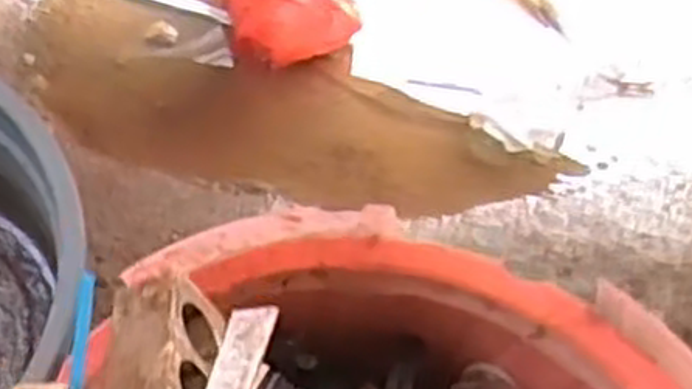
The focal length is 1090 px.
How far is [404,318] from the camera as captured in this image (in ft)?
2.873

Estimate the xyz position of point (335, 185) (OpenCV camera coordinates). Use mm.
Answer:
(-14, -11, 1274)

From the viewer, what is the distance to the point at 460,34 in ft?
4.883

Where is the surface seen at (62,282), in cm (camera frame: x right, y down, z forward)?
(-22.2, 6.9, 83.2)

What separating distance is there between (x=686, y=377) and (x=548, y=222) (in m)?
0.480

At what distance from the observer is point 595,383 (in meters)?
0.832

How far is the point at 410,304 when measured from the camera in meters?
0.858

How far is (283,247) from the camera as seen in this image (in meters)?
0.782

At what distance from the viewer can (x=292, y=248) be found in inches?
30.95

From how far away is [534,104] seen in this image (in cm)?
142.1

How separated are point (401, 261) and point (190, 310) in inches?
9.08

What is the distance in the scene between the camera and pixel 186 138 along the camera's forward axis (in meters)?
1.276

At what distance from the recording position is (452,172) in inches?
51.84

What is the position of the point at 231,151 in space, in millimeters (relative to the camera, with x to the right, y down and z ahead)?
(-135, -51, 1280)

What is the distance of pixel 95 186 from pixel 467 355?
48.4 cm

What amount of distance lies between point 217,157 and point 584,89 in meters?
0.488

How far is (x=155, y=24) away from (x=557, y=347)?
0.737 m
